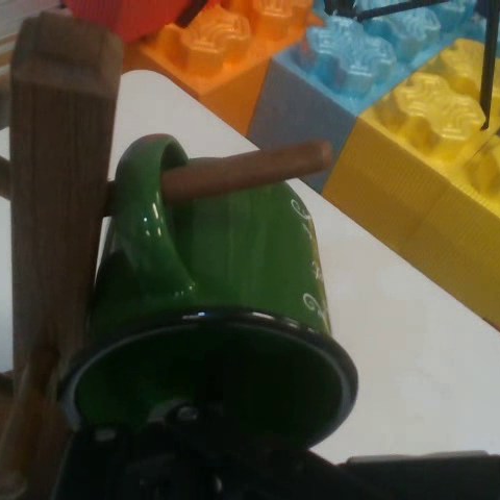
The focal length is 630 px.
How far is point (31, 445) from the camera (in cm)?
17.4
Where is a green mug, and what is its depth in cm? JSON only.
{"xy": [210, 309], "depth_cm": 16.9}
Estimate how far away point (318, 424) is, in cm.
20.8
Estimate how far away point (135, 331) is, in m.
0.168
